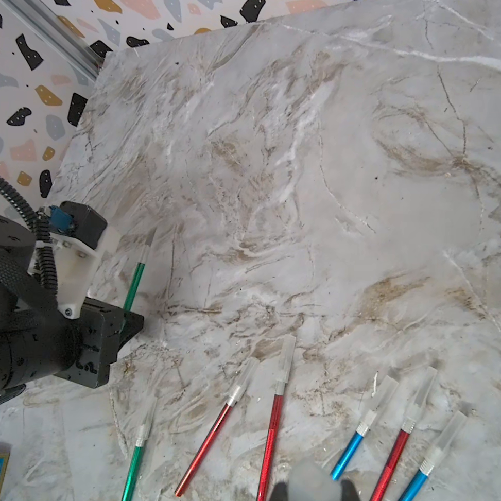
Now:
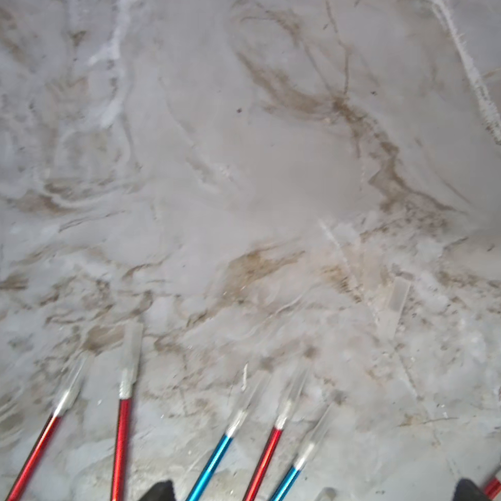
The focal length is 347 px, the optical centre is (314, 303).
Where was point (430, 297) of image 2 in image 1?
out of view
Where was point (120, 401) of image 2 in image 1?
[274, 399]
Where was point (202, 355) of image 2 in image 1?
[340, 364]
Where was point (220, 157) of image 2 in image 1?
[361, 212]
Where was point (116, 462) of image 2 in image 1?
[266, 452]
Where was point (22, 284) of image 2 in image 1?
[218, 310]
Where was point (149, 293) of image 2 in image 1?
[302, 314]
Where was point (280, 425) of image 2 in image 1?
[407, 427]
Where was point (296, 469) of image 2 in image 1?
[423, 476]
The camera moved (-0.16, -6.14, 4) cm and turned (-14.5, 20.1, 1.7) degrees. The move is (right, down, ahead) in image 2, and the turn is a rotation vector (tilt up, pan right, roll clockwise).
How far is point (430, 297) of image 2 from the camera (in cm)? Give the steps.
Match in image 1: out of view, so can't triangulate
Depth by eye: about 24.2 cm
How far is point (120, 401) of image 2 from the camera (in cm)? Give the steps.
Match in image 1: (274, 399)
Lens distortion: small, but non-square pixels can throw off triangulation
Depth by eye: about 24.9 cm
